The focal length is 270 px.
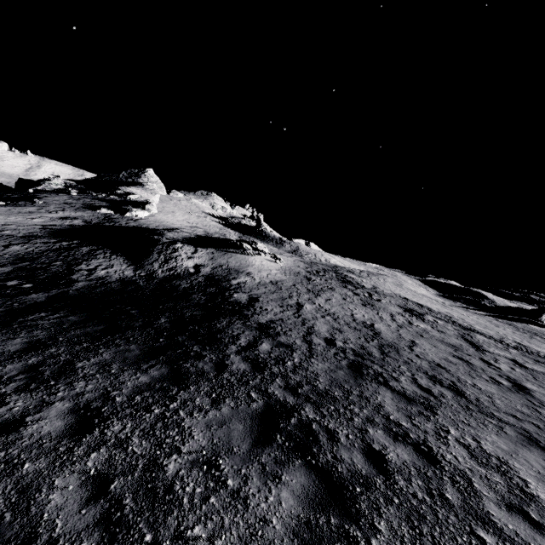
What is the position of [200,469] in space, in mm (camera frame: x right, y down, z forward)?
(-1025, 2808, 3881)

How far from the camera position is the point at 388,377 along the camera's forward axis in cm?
826

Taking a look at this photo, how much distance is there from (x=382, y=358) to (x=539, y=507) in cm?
575

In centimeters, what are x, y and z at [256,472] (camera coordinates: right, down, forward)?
(-23, 292, 399)

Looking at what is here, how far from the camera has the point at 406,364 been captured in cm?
964

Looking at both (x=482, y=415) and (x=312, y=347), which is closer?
(x=482, y=415)

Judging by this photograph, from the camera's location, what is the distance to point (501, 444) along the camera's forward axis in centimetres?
566

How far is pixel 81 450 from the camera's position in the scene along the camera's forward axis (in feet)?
12.8

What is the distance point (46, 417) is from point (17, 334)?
16.5 ft

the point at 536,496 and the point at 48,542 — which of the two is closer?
the point at 48,542

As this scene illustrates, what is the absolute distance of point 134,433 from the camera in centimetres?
440

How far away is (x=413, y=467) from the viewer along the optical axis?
4543 millimetres

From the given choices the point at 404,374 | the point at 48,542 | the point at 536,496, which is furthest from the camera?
the point at 404,374

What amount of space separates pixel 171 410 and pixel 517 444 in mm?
7190

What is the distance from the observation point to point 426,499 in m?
3.92

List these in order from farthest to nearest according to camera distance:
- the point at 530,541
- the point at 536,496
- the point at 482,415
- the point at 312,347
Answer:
the point at 312,347, the point at 482,415, the point at 536,496, the point at 530,541

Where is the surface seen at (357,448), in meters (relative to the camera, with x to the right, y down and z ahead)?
(1.50, 3.11, 4.81)

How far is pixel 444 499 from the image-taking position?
3.97 metres

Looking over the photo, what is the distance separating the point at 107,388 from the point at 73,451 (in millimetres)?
1848

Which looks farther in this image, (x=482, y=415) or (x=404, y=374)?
(x=404, y=374)

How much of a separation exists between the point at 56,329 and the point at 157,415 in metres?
6.07

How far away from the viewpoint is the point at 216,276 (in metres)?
21.0

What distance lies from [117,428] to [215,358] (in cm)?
339
